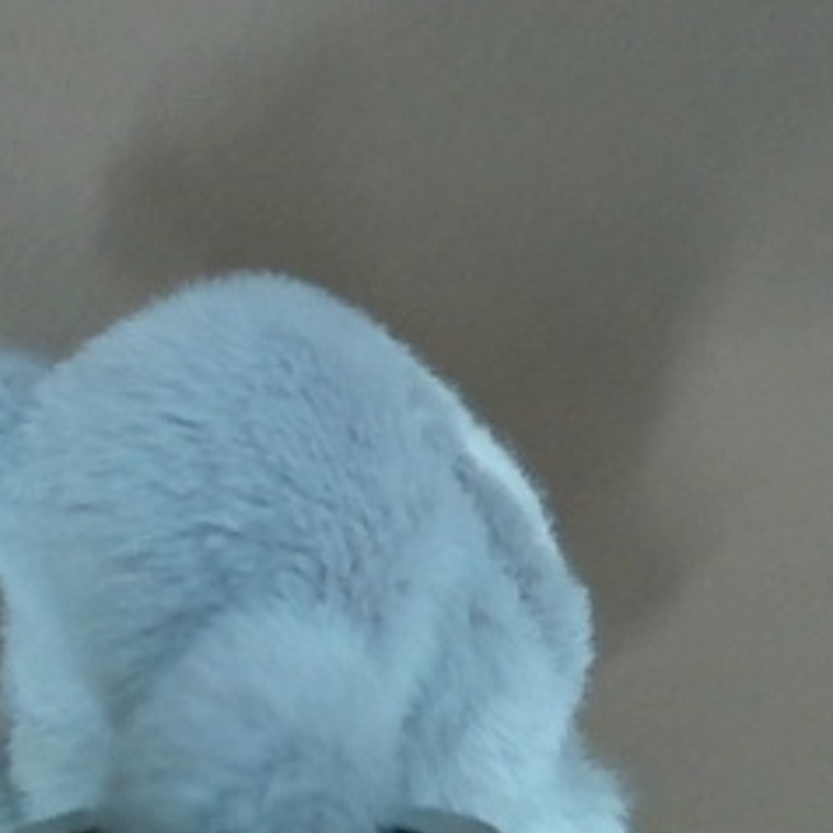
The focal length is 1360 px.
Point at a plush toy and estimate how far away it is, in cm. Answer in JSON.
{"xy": [299, 617], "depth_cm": 13.3}
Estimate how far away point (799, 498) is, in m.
0.223
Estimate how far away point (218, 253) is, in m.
0.214
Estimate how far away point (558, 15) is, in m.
0.206
